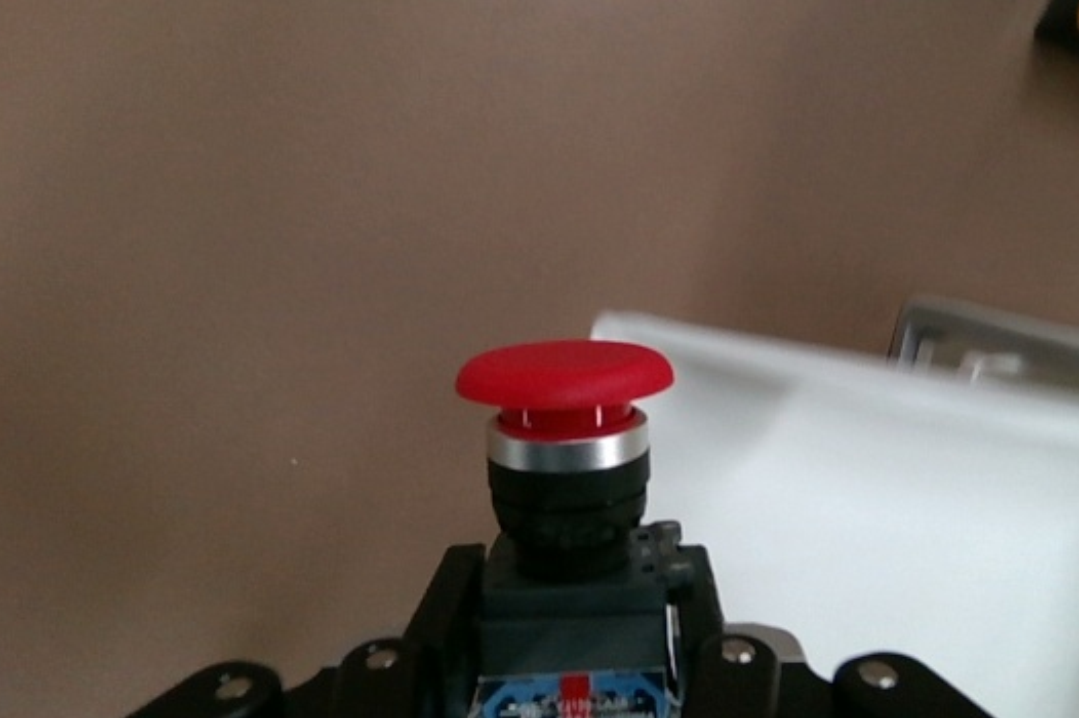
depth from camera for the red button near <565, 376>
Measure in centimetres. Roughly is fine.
14 centimetres
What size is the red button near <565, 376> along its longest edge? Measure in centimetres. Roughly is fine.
4 centimetres
